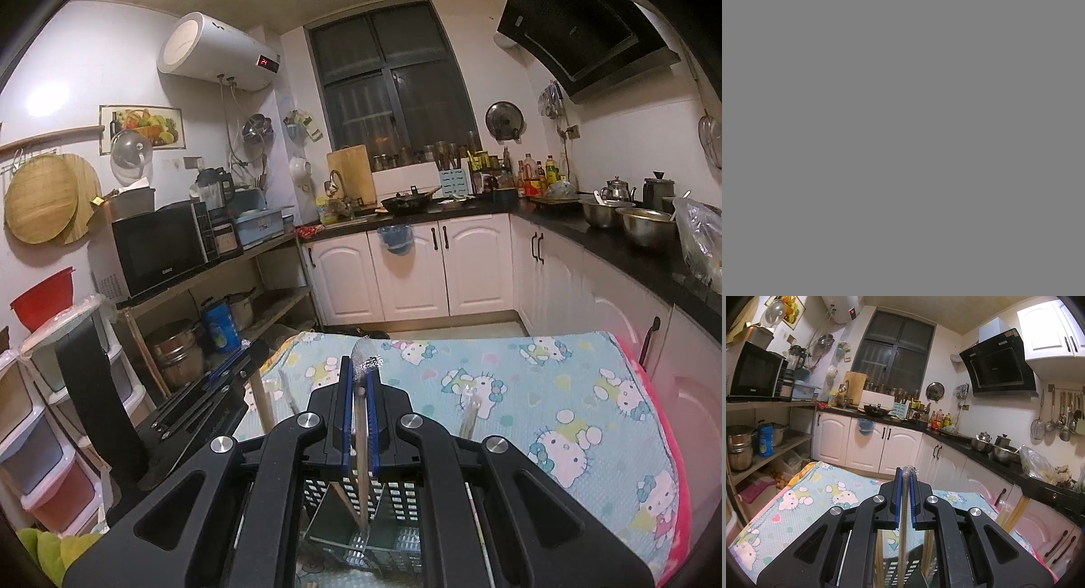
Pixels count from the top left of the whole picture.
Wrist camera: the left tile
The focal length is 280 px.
camera range to the spot at (350,285) (meters) = 1.74
line length the Hello Kitty cloth at (541,389) to the spot at (425,323) (meters) = 1.37
real distance the microwave at (163,253) to the spot at (165,137) (meters) = 0.86
